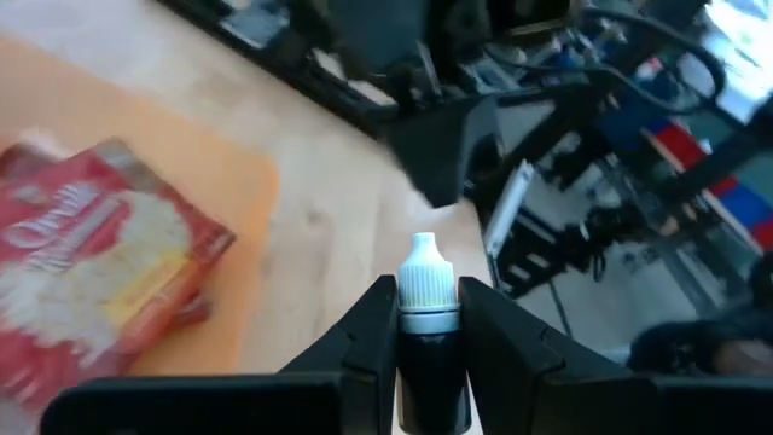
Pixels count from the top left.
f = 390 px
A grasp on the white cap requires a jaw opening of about 1.5 cm.
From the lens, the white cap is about 10.2 cm away.
